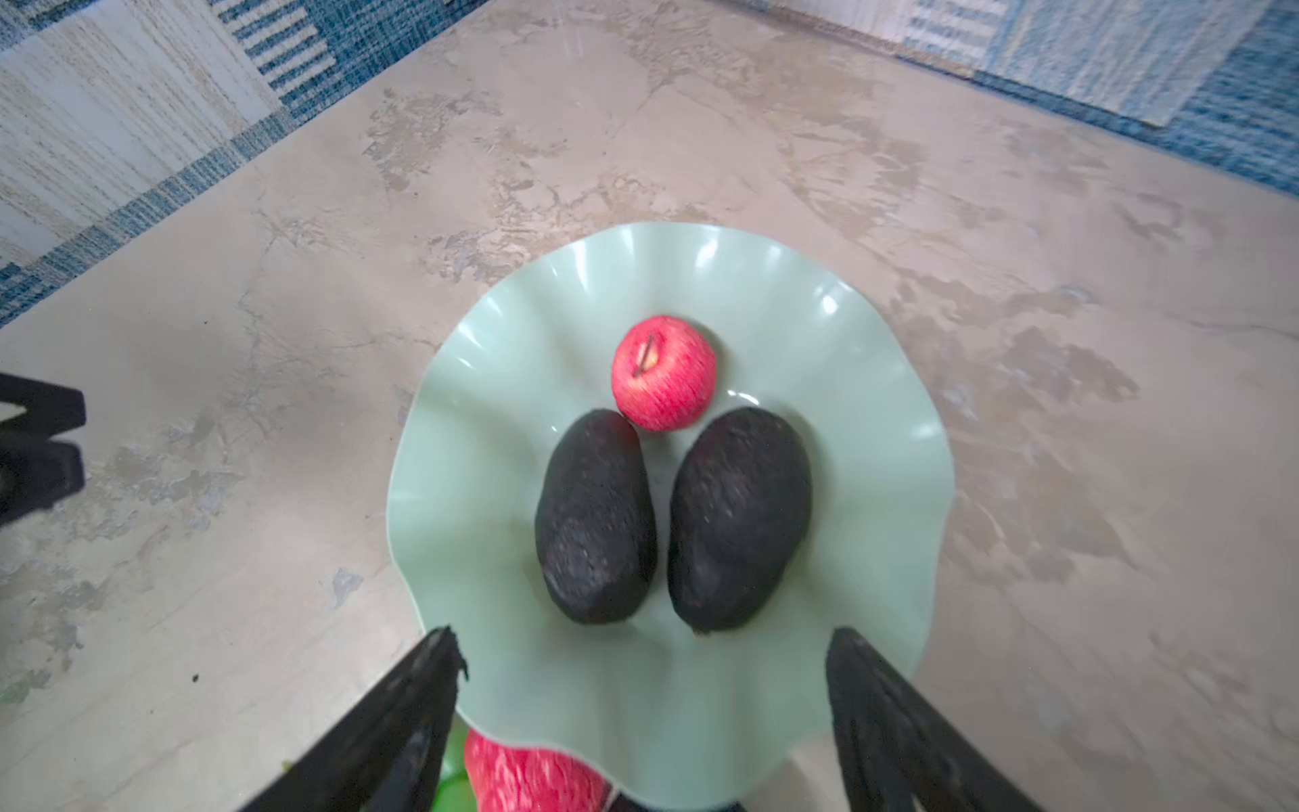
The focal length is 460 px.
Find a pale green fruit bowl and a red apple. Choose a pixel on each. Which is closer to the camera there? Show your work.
Pale green fruit bowl: at (682, 712), depth ~ 16.9 cm
Red apple: at (665, 362), depth ~ 22.0 cm
Depths: 16.9 < 22.0
Closer to the camera: pale green fruit bowl
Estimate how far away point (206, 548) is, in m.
0.258
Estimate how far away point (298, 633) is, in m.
0.234
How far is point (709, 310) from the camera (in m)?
0.250
